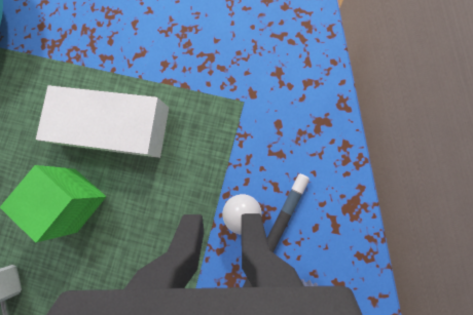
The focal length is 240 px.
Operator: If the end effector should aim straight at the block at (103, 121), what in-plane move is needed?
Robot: 9.2 cm left; 2.7 cm up
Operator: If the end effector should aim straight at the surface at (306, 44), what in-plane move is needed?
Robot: 6.4 cm right; 7.7 cm up
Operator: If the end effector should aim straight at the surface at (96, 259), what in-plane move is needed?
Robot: 10.4 cm left; 7.3 cm down
